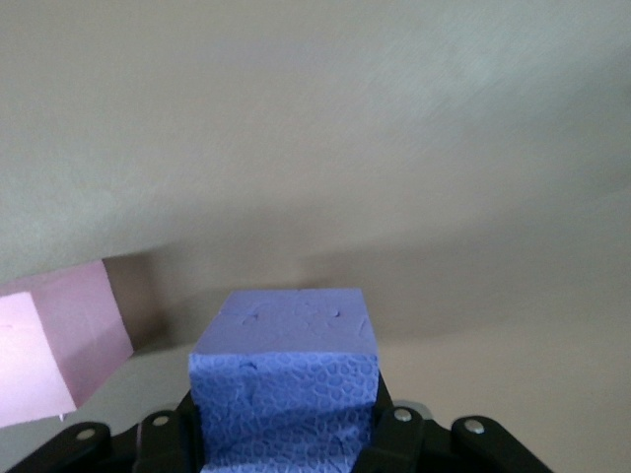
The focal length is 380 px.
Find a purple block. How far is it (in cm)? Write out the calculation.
Position in the image: (283, 367)
Edge pixels: (191, 380), (377, 380)
Size in the image = 377 - 191 = 186 px
Actual size ≈ 5.8 cm
Depth = focal length * actual size / size in the image = 380 * 5.8 / 186 = 11.8 cm
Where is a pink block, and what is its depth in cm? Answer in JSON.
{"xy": [64, 339], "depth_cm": 18.3}
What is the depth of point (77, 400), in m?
0.183
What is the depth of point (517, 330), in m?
0.233
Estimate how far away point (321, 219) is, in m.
0.219
